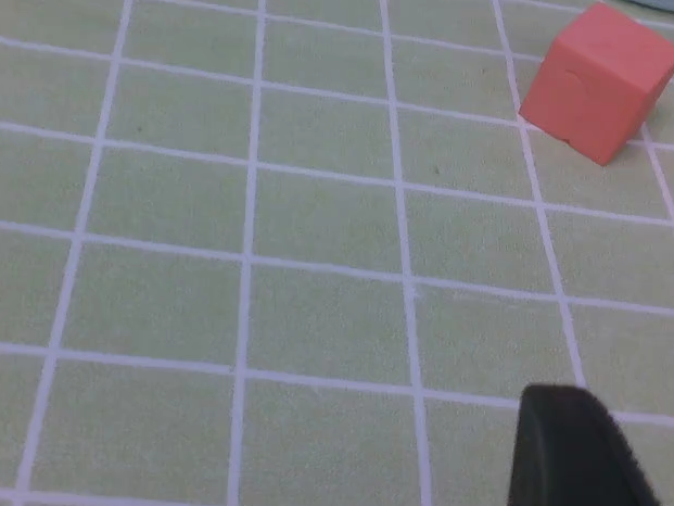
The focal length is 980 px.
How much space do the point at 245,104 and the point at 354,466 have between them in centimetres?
13.1

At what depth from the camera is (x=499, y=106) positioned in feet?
1.122

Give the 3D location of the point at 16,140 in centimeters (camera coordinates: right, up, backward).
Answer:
(-9.2, 3.2, -27.7)

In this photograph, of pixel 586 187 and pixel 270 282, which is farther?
pixel 586 187

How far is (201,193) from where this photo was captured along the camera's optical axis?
0.917 feet

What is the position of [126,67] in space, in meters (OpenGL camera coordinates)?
(-0.068, 0.060, -0.310)

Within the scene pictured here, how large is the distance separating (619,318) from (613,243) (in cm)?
3.1

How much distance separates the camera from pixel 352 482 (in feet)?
0.746

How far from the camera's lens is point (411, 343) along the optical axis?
260mm

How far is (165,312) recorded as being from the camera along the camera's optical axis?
24.7 cm

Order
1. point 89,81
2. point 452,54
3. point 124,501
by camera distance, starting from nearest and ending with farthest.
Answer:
point 124,501, point 89,81, point 452,54

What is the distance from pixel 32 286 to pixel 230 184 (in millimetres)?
68

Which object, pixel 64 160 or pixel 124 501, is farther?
pixel 64 160

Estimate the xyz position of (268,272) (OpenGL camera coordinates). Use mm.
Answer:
(-19, -5, -265)

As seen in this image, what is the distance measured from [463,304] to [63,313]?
0.108 metres

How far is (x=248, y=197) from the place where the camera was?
28.3cm

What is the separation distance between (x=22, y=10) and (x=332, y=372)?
16.7 centimetres

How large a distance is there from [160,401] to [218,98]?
0.384ft

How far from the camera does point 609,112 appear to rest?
0.320 meters

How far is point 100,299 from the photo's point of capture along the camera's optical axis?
0.245 m

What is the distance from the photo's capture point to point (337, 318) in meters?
0.259

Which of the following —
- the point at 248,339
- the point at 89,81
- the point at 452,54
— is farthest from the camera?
the point at 452,54

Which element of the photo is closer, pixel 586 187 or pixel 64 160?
pixel 64 160
